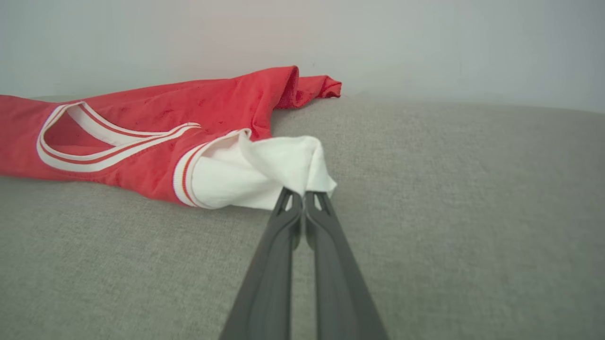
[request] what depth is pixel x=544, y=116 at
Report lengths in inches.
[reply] 8.8
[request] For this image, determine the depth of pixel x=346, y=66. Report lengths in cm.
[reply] 38.6
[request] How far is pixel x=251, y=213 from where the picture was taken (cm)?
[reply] 16.0
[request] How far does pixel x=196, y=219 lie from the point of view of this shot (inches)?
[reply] 6.3
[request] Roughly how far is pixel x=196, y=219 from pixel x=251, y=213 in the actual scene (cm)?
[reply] 3.9
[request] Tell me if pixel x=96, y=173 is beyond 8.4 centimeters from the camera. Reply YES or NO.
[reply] YES
